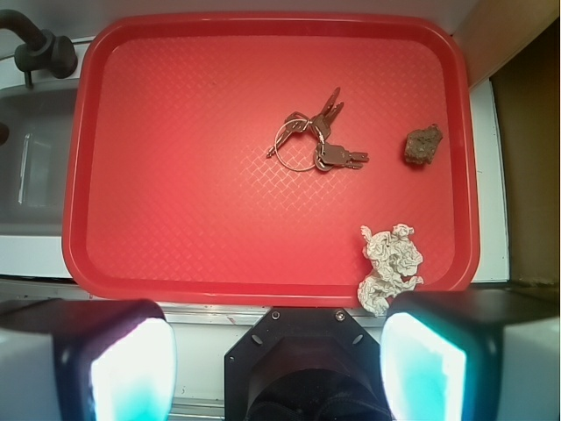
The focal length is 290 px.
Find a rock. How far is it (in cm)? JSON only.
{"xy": [422, 145], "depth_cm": 27.2}
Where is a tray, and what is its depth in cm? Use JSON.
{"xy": [175, 228], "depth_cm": 29.0}
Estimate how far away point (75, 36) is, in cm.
31.9
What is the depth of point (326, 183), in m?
0.293
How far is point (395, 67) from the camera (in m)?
0.307
